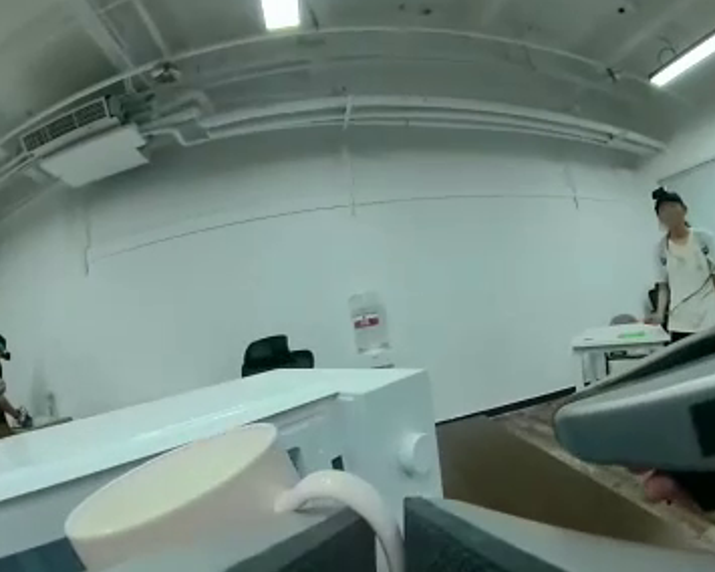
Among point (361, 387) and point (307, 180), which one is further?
point (307, 180)

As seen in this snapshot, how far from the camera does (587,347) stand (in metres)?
1.469

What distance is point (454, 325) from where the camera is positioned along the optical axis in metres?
2.693

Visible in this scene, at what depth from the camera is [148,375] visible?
2.441 meters

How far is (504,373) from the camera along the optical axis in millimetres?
2650

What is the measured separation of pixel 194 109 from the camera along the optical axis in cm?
229.1

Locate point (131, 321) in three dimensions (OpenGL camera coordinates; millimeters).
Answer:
(-2099, -242, -2524)

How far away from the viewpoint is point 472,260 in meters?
2.812

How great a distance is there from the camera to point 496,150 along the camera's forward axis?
3047 millimetres

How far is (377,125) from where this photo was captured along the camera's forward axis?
2.983 m

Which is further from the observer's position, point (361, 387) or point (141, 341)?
point (141, 341)

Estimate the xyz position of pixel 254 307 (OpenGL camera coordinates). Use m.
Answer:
(-0.893, -0.166, -2.615)

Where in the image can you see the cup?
(176,494)

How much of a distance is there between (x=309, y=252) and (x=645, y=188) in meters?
4.524

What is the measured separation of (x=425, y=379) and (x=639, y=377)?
206mm

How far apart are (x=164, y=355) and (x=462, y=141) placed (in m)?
3.537

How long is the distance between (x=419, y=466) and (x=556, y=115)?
3.735 m

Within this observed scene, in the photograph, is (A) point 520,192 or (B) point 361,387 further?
(A) point 520,192
